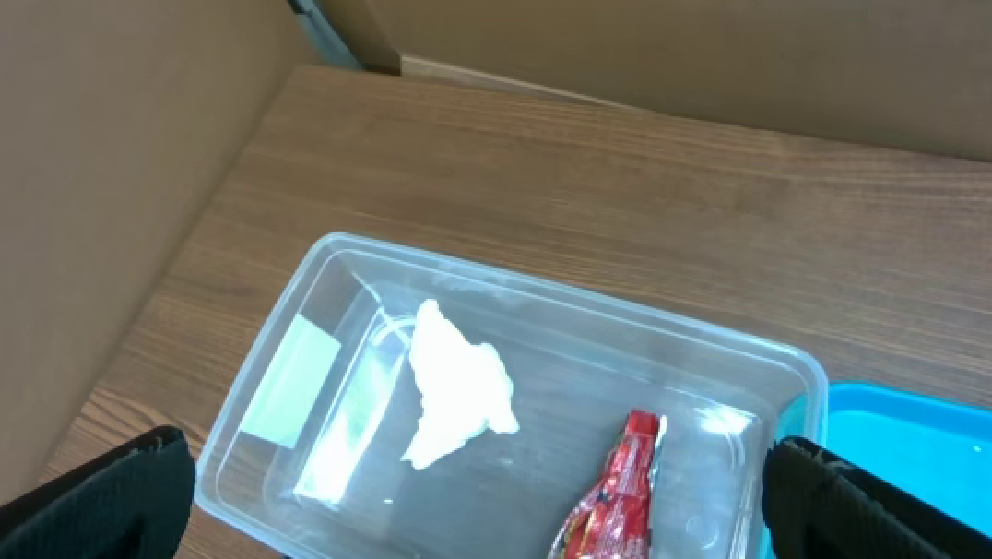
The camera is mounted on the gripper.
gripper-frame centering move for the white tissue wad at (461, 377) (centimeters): 1.2 left, then 17.6 down
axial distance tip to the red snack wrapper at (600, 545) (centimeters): 16.4
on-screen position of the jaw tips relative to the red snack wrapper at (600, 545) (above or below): above
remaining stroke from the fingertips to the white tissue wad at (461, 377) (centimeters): 24.6
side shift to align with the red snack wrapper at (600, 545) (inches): 2.7 right
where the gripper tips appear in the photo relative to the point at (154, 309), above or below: below
